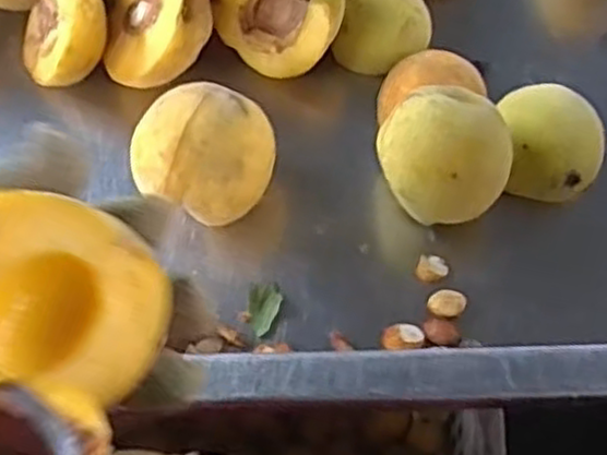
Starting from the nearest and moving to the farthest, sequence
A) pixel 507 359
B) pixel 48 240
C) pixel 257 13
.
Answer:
pixel 48 240, pixel 507 359, pixel 257 13

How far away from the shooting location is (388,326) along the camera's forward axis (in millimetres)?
378

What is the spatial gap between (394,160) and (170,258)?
0.12 m

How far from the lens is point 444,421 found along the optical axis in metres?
0.60

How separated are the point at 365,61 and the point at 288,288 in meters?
0.14

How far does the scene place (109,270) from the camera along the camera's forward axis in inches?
9.65

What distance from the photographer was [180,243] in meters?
0.41

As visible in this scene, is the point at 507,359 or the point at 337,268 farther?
the point at 337,268

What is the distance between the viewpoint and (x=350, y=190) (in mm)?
422

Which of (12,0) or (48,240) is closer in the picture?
(48,240)

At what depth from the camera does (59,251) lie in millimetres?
237

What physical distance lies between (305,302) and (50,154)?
6.88 inches

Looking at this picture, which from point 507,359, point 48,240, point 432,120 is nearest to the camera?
point 48,240

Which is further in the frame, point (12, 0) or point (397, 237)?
point (12, 0)

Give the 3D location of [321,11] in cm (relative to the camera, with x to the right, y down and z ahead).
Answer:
(1.0, -11.3, 41.2)

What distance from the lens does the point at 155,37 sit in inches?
16.44

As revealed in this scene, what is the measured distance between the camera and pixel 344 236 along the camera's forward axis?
0.40 meters

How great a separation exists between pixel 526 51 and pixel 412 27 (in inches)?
2.99

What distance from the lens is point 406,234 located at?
0.40m

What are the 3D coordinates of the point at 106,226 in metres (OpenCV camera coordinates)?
(-0.059, 0.000, 0.243)

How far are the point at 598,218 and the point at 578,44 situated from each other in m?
0.12

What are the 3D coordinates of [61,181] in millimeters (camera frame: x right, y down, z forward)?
(-73, -14, 247)

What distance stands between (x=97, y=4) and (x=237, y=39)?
7.5cm
